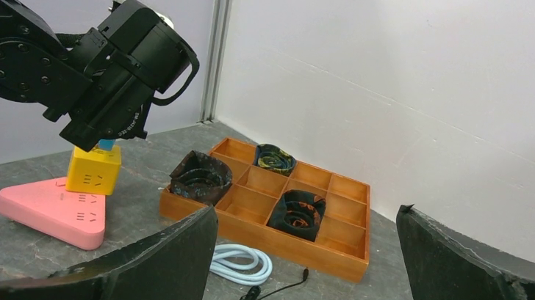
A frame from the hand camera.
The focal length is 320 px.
To center the gripper on the yellow cube, go left or right? Reply in plain English.
To reach the yellow cube, the hand has to go left.
How far is the pink triangular power strip in front of your fingers, counting only the direction they point (millimetres)? Reply in plain English.
Depth-wise, along the approach, the pink triangular power strip lies in front of the fingers by 144mm.
How far to the left or right of where the gripper is pointing is the pink triangular power strip (millimetres)? Reply in plain English.
Centering the tool tip on the pink triangular power strip calls for a sideways translation of 324mm left.
How far ahead of the fingertips, along the gripper's axis, is the yellow cube (millimetres)? Reply in plain English.
Ignoring sideways offset, the yellow cube is ahead of the fingertips along the approach axis by 213mm.
